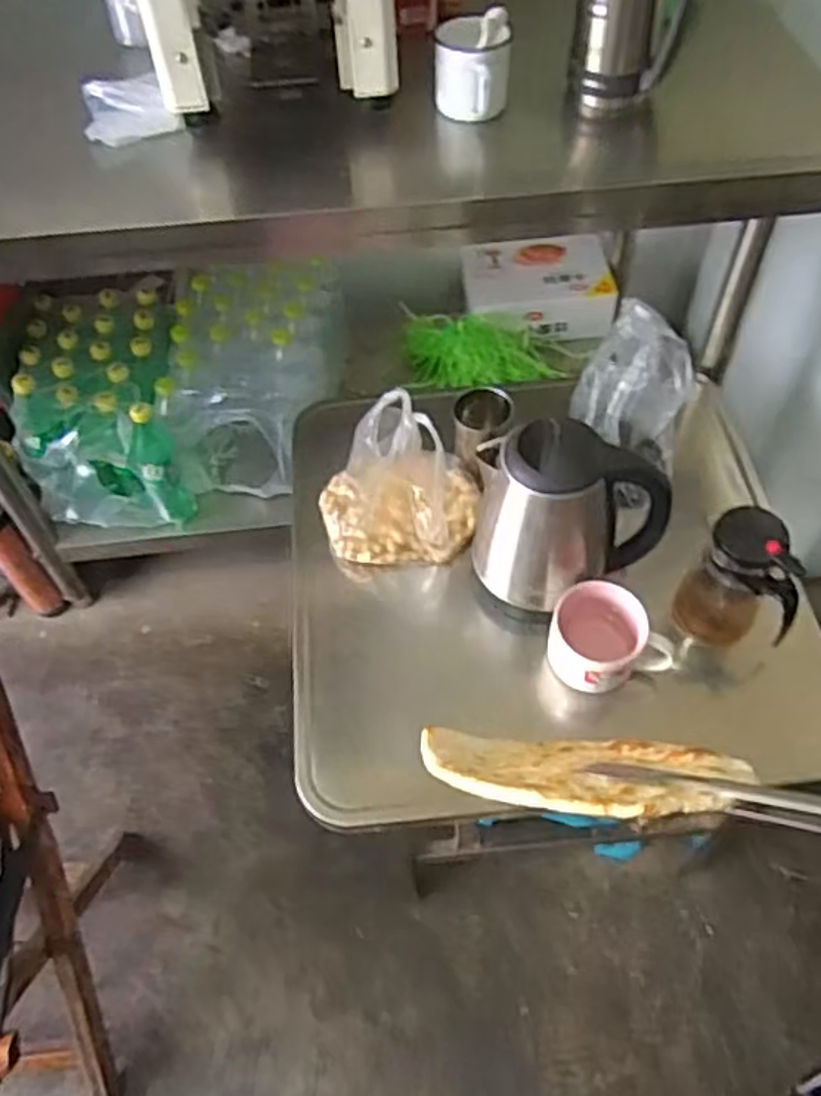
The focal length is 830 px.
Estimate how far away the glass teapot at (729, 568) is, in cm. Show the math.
Edges: (735, 506), (734, 645)
True span ≈ 15.0 cm
Span in pixels = √((735 - 734)² + (645 - 506)²) = 139 px
Depth = focal length · true span / span in pixels = 830 · 15.0 / 139 = 89.6 cm
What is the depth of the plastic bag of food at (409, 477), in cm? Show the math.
Edges: (398, 388), (398, 566)
True span ≈ 20.3 cm
Span in pixels = 566 - 388 = 178 px
Depth = focal length · true span / span in pixels = 830 · 20.3 / 178 = 94.7 cm
